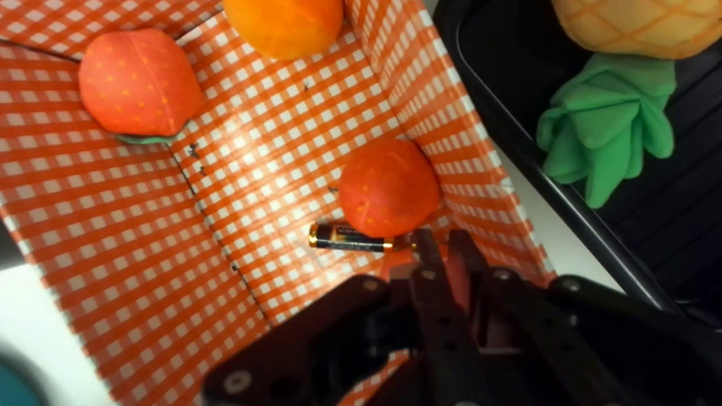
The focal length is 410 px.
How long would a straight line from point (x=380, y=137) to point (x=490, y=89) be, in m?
0.066 m.
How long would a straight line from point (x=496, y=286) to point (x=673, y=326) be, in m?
0.042 m.
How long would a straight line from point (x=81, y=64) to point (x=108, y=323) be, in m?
0.123 m.
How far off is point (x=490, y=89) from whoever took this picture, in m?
0.229 m.
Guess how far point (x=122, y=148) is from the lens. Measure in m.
0.222 m.
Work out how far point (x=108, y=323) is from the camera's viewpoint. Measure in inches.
7.0 in.
